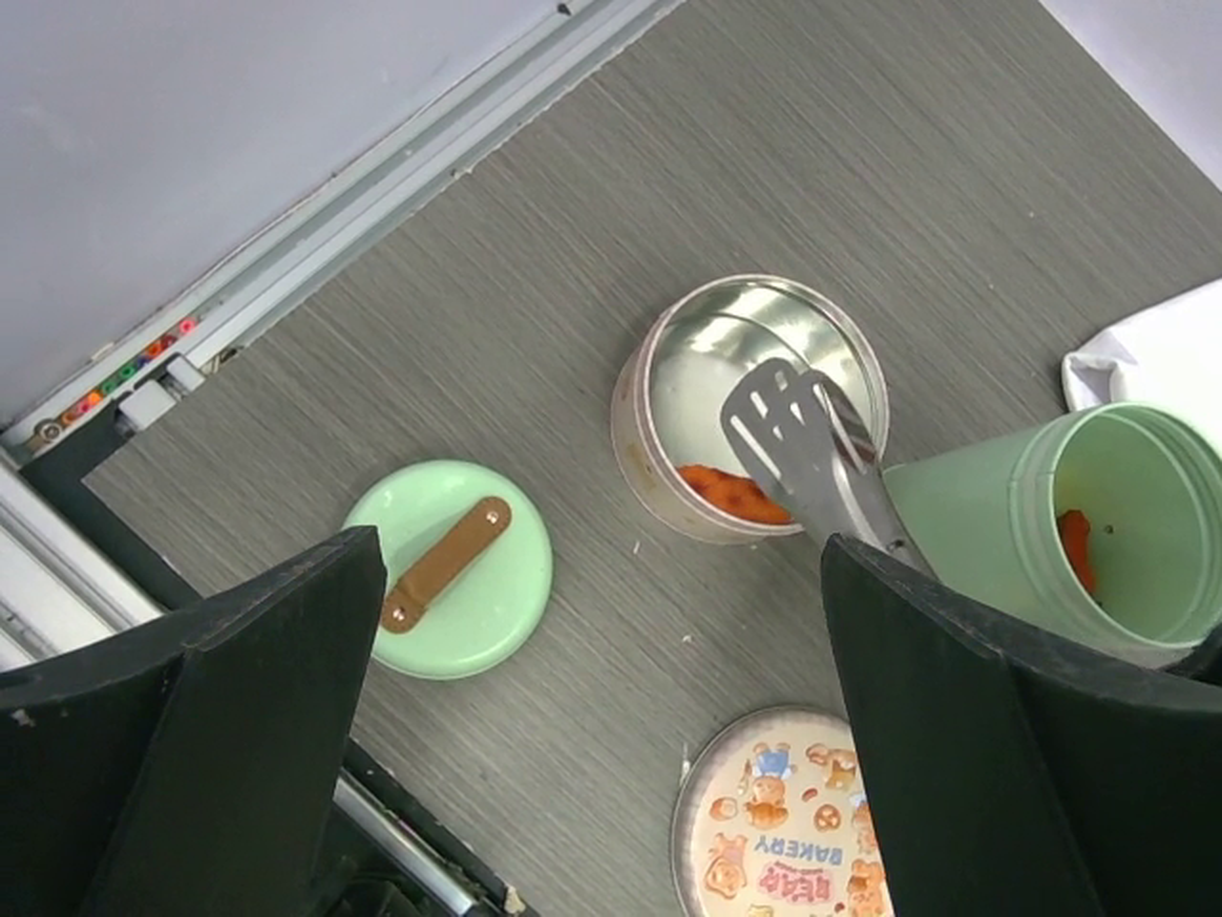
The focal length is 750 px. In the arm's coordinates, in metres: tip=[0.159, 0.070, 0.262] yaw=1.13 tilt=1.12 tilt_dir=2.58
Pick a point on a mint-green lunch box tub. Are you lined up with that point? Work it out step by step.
Mint-green lunch box tub: at (1108, 535)
Going straight down, the gripper lands at: (489, 596)
Gap right in the image ≈ 0.308 m
Gap up in the image ≈ 0.032 m
Image right, in the arm's axes = (cos(yaw), sin(yaw)) = (cos(1.13), sin(1.13)) = (0.427, 0.904)
Image up, in the arm's axes = (-sin(yaw), cos(yaw)) = (-0.904, 0.427)
Move = gap right × image right + gap up × image up = 0.308 × (0.427, 0.904) + 0.032 × (-0.904, 0.427) = (0.103, 0.292) m
Goal = tip + move = (0.159, 0.070) + (0.103, 0.292) = (0.262, 0.362) m
Length of the move = √(0.103² + 0.292²) = 0.310 m
Lined up (within 0.02 m)? 0.310 ≥ 0.02, so no
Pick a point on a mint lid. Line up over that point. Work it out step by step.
Mint lid: at (449, 570)
Going straight down, the gripper lands at: (489, 596)
Gap right in the image ≈ -0.020 m
Gap up in the image ≈ 0.010 m
Image right, in the arm's axes = (cos(yaw), sin(yaw)) = (cos(1.13), sin(1.13)) = (0.427, 0.904)
Image up, in the arm's axes = (-sin(yaw), cos(yaw)) = (-0.904, 0.427)
Move = gap right × image right + gap up × image up = -0.020 × (0.427, 0.904) + 0.010 × (-0.904, 0.427) = (-0.018, -0.014) m
Goal = tip + move = (0.159, 0.070) + (-0.018, -0.014) = (0.141, 0.056) m
Length of the move = √((-0.018)² + (-0.014)²) = 0.023 m
Lined up before moving (within 0.02 m)? 0.023 ≥ 0.02, so no
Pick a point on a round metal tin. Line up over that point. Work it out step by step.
Round metal tin: at (697, 392)
Going straight down, the gripper lands at: (489, 596)
Gap right in the image ≈ 0.117 m
Gap up in the image ≈ 0.119 m
Image right, in the arm's axes = (cos(yaw), sin(yaw)) = (cos(1.13), sin(1.13)) = (0.427, 0.904)
Image up, in the arm's axes = (-sin(yaw), cos(yaw)) = (-0.904, 0.427)
Move = gap right × image right + gap up × image up = 0.117 × (0.427, 0.904) + 0.119 × (-0.904, 0.427) = (-0.058, 0.157) m
Goal = tip + move = (0.159, 0.070) + (-0.058, 0.157) = (0.101, 0.227) m
Length of the move = √((-0.058)² + 0.157²) = 0.167 m
Lined up before moving (within 0.02 m)? 0.167 ≥ 0.02, so no
